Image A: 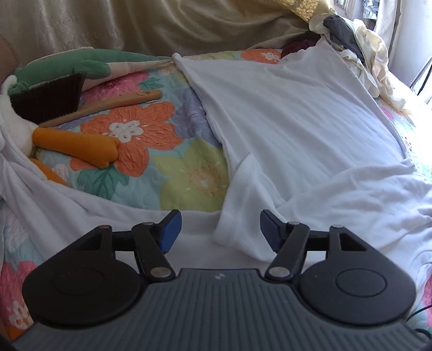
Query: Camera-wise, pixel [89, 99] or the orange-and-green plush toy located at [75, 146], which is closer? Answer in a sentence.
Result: The orange-and-green plush toy located at [75, 146] is closest.
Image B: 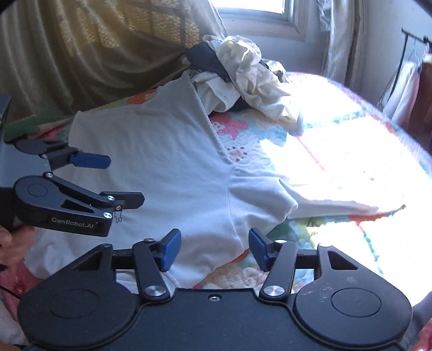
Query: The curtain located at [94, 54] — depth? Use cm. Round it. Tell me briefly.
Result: Roughly 65 centimetres from the viewpoint.
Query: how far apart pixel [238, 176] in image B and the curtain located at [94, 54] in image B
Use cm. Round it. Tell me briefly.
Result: About 88 centimetres apart.
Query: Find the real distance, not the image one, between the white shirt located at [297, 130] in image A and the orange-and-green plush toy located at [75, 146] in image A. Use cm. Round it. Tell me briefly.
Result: About 34 centimetres, straight-line.
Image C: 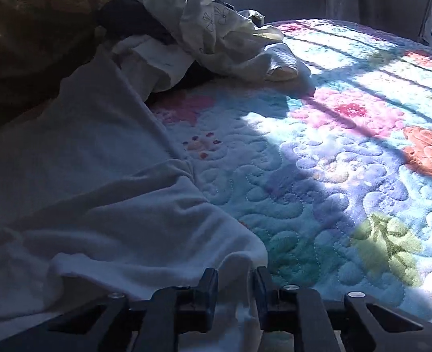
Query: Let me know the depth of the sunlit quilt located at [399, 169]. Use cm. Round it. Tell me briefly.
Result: 28 centimetres or so.
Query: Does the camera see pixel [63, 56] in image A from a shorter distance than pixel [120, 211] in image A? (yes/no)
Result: no
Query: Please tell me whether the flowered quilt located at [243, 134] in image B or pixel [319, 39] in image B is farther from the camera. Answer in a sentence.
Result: Pixel [319, 39] in image B is further.
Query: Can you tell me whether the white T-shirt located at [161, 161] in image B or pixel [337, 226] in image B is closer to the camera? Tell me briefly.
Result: Pixel [337, 226] in image B, by the look of it.
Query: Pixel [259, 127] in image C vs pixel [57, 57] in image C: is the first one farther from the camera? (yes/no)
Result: no
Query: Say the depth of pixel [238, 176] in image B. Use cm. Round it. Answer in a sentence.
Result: I'd estimate 40 centimetres.
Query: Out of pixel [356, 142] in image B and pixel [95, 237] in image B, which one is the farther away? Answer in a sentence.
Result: Pixel [356, 142] in image B is farther.
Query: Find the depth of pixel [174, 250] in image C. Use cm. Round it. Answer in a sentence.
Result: The camera is 22 centimetres from pixel [174, 250] in image C.
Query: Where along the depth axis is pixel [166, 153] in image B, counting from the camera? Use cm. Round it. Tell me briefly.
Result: About 47 centimetres.
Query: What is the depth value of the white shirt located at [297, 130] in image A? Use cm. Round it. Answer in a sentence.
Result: The white shirt located at [297, 130] in image A sits about 32 centimetres away.
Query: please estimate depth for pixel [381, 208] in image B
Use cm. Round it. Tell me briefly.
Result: Depth: 33 centimetres.
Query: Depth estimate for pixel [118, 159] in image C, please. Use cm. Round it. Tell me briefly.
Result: About 37 centimetres.
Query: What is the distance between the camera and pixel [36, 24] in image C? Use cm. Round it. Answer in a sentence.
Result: It's about 70 centimetres away.
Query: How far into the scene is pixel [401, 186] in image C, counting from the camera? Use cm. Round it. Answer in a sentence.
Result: The depth is 26 centimetres.
